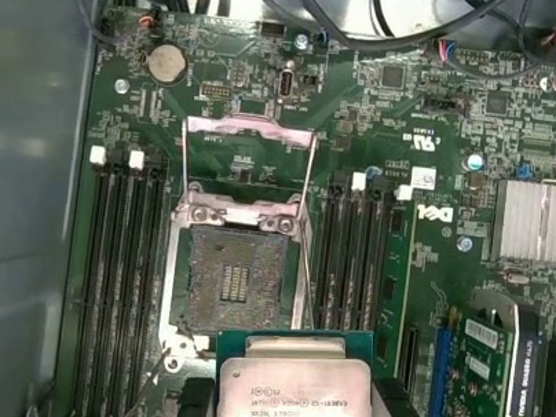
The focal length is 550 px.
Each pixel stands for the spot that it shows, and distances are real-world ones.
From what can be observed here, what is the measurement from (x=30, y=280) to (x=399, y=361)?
18.8cm

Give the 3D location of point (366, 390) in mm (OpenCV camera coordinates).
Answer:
(24, 50, 153)

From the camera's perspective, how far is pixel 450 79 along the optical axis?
0.978 feet

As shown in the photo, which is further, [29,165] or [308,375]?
[29,165]

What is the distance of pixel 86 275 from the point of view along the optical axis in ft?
0.950

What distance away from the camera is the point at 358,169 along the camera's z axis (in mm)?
297

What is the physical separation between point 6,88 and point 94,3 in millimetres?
102

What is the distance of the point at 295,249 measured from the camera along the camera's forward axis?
294mm

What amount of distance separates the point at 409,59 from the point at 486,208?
0.298 ft

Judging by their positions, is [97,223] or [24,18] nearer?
[24,18]

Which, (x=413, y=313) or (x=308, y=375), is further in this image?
(x=413, y=313)

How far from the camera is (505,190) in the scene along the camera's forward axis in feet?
0.948

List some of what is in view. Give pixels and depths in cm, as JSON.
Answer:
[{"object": "cpu cover", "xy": [249, 125], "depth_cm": 29.4}]

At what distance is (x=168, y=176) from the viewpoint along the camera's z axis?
0.965 feet

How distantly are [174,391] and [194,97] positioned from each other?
0.159m

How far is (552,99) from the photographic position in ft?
0.981

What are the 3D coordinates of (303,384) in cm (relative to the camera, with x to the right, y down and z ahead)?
(0.7, 4.8, 15.2)

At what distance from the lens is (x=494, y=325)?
24.5 centimetres
